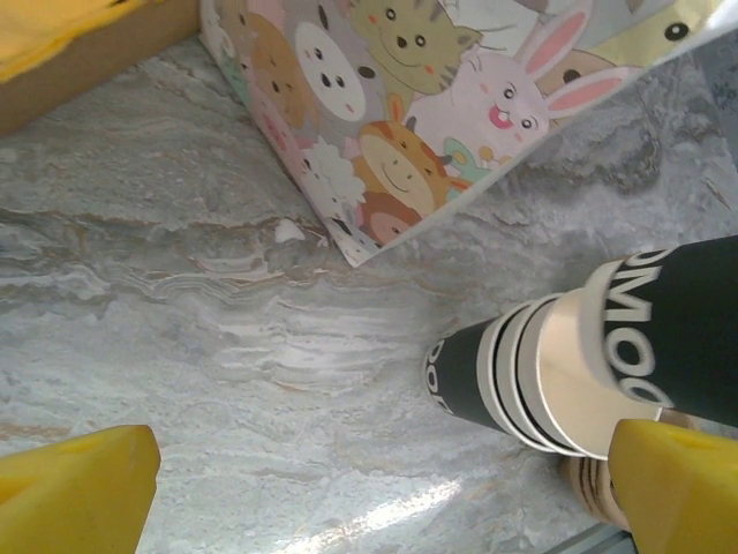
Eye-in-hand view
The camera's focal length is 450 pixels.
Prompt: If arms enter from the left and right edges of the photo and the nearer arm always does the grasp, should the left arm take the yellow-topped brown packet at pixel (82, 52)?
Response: Yes.

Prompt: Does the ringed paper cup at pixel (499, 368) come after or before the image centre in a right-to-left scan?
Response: Before.

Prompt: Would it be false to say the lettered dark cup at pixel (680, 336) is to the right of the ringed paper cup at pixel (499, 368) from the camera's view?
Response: No.

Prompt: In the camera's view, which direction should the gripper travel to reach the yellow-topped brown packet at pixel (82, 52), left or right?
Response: Left.

